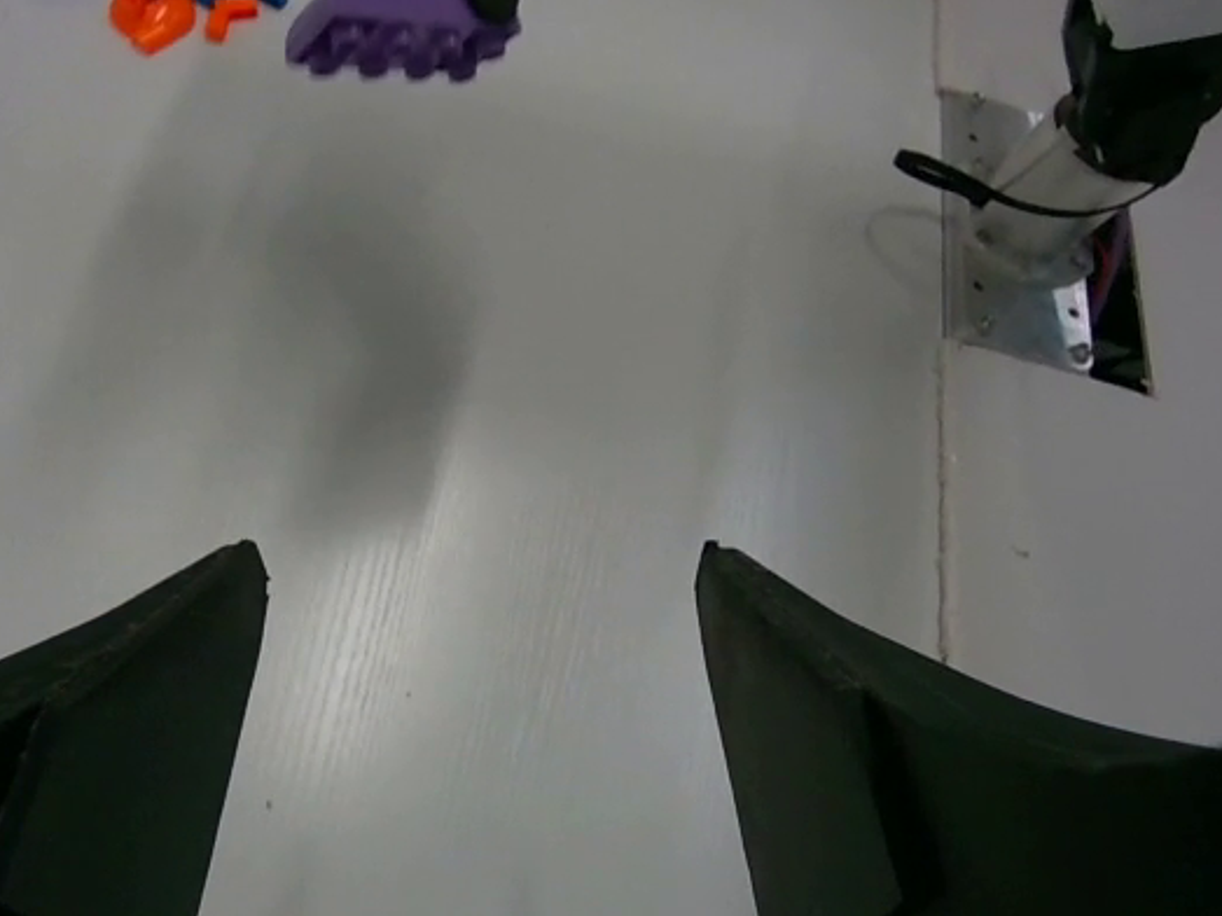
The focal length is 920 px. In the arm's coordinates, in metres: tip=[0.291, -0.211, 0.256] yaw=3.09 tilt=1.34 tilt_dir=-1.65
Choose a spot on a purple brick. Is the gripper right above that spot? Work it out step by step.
Purple brick: pixel (393, 8)
Spot straight below the gripper: (429, 779)
Offset right in the image ≈ -0.024 m
Offset up in the image ≈ 0.175 m
Image right, in the arm's axes = (cos(yaw), sin(yaw)) = (cos(3.09), sin(3.09)) = (-0.999, 0.052)
Image up, in the arm's axes = (-sin(yaw), cos(yaw)) = (-0.052, -0.999)
Move = offset right × image right + offset up × image up = -0.024 × (-0.999, 0.052) + 0.175 × (-0.052, -0.999) = (0.015, -0.176) m
Goal = tip + move = (0.291, -0.211) + (0.015, -0.176) = (0.306, -0.387) m
Length of the move = √(0.015² + (-0.176)²) = 0.177 m
Lined up (within 0.02 m)? 0.177 ≥ 0.02, so no
